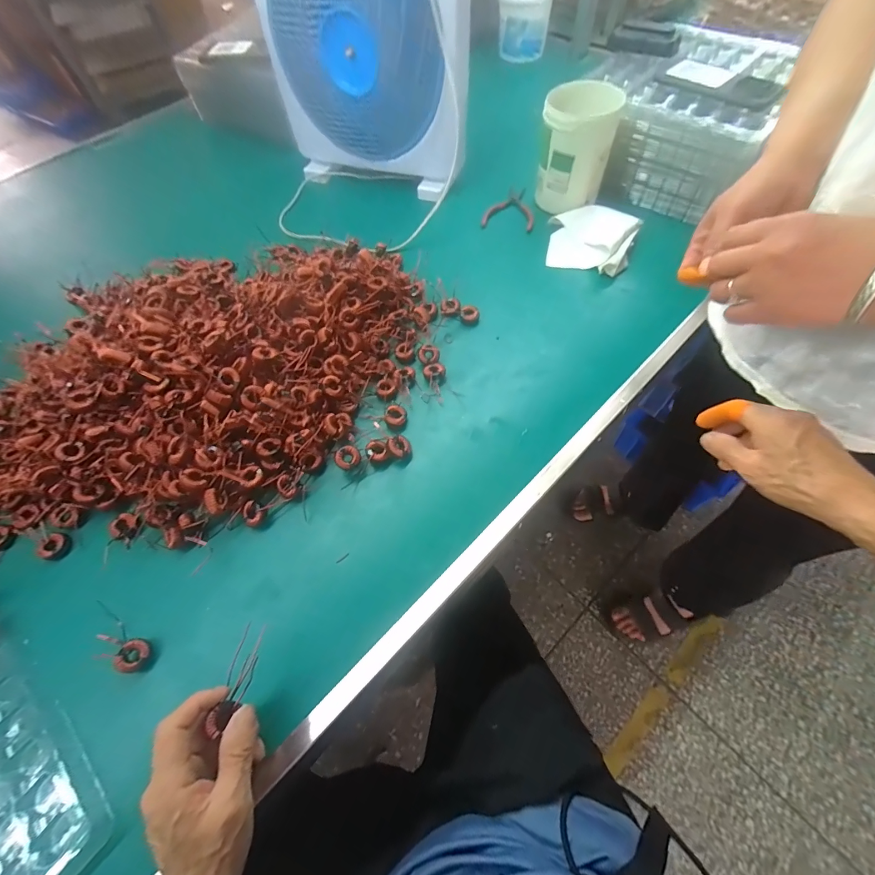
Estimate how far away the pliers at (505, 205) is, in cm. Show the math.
Edges: (480, 220), (534, 220)
True size parallel to the image plane ~ 9.0 cm
Apparent size = 534 - 480 = 54 px
Focal length ~ 400 px
Distance from the camera = focal length * true size / apparent size = 400 * 9.0 / 54 = 66.7 cm
